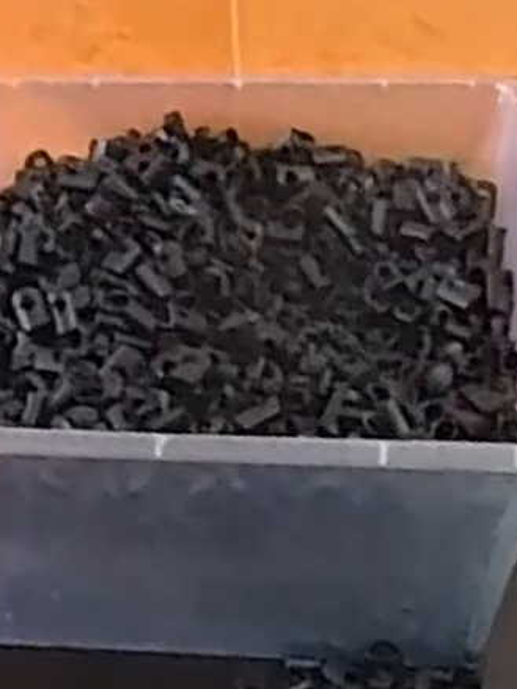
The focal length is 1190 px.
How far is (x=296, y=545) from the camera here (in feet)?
1.504

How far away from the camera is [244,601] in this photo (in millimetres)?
483

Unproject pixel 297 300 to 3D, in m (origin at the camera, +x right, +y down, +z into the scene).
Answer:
(0.018, -0.020, 0.572)

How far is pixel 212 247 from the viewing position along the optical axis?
1.895 ft

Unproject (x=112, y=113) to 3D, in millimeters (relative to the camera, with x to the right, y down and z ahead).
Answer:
(-79, -124, 654)

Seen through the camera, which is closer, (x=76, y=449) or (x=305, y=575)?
(x=76, y=449)

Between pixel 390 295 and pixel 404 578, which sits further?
pixel 390 295

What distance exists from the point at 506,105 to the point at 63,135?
0.772 feet

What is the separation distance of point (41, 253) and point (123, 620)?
180 millimetres

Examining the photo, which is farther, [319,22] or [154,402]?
[319,22]

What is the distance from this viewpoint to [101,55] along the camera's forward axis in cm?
63.9

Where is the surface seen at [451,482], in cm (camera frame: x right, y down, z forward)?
(6.9, 5.0, 43.0)

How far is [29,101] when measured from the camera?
2.118 feet

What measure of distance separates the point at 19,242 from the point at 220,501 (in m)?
0.193

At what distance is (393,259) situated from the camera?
1.902 ft

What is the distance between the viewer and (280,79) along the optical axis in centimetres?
62.6

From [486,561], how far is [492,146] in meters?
0.250

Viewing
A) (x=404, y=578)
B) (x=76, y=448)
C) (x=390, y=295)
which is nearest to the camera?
(x=76, y=448)

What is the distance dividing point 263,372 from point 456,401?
82 mm

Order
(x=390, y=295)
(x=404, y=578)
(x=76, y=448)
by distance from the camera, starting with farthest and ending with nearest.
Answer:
(x=390, y=295)
(x=404, y=578)
(x=76, y=448)

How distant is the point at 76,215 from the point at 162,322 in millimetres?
83

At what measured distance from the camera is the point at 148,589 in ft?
1.564

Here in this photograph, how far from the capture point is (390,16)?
62.1cm
